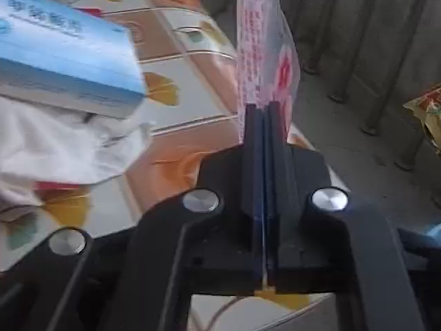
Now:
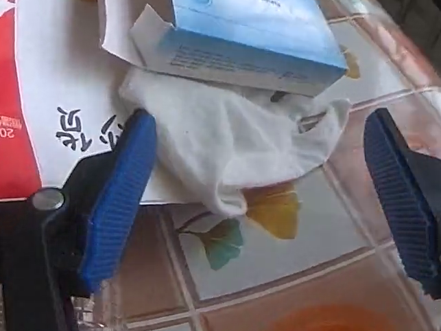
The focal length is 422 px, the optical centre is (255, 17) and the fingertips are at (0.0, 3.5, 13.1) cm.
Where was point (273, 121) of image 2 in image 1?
[72, 135]
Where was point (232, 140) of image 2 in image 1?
[21, 142]
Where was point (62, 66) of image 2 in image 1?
out of view
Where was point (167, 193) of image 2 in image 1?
out of view
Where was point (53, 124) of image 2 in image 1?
out of view
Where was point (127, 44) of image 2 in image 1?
out of view
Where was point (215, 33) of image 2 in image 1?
[7, 56]
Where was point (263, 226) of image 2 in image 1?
[55, 220]
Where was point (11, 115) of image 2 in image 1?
out of view
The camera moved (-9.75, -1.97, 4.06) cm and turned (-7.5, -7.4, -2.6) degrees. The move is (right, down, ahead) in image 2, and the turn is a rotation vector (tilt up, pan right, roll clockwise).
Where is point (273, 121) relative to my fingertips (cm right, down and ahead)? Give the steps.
In image 1: (72, 135)
Lens distortion: too large to triangulate
Depth ≈ 22.6 cm
Right of the camera = (x − centre x) × depth ÷ focal length = (273 − 255) × 22.6 ÷ 422 = 1.0 cm
Down from the camera = (y − centre y) × depth ÷ focal length = (121 − 17) × 22.6 ÷ 422 = 5.6 cm
Offset = (right, down, depth) − fingertips = (1.0, 5.6, 22.6) − (0.0, 3.5, 13.1) = (1.0, 2.1, 9.5) cm
Between the fingers? no
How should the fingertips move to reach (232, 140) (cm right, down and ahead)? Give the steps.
In image 1: (21, 142)
Lens distortion: too large to triangulate
Depth ≈ 18.7 cm
Right of the camera ≈ -1.1 cm
Down from the camera ≈ 5.6 cm
Offset = (right, down, depth) − fingertips = (-1.1, 5.6, 18.7) − (0.0, 3.5, 13.1) = (-1.1, 2.1, 5.6) cm
Between the fingers? no
